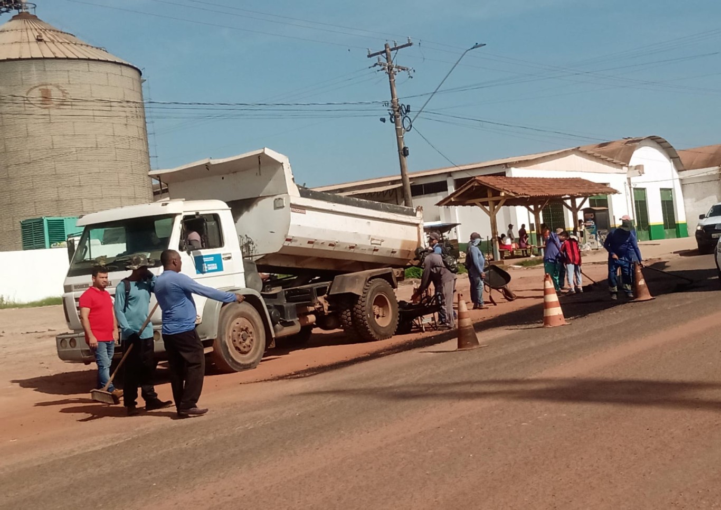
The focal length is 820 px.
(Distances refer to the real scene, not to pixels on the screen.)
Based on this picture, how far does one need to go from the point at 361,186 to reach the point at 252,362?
3802 centimetres

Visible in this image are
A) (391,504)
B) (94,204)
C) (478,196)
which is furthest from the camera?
(94,204)

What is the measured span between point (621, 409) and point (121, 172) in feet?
130

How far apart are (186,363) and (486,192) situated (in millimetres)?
27417

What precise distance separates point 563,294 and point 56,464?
1421 cm

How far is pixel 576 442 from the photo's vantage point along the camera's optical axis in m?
5.82

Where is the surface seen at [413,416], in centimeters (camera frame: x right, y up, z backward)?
(46, -141, -719)

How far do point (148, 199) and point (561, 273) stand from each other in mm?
30126

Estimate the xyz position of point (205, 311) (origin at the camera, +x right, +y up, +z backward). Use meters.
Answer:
(-2.13, -0.78, -11.27)

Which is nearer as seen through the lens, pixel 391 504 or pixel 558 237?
pixel 391 504

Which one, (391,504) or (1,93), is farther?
(1,93)

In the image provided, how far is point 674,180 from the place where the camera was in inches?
2211

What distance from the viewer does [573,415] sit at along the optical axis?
661 cm

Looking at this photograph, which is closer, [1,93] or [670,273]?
[670,273]

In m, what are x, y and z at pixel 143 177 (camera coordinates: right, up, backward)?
(-11.80, 4.21, -44.88)

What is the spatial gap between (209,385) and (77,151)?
33745mm

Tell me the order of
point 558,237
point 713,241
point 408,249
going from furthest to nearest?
point 713,241
point 558,237
point 408,249

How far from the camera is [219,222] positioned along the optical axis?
12.0m

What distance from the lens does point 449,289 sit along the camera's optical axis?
1469 centimetres

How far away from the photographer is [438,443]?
6156 mm

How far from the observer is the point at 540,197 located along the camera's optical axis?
113 feet

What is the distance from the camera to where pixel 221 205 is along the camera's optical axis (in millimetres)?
12227

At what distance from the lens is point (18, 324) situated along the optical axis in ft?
73.3
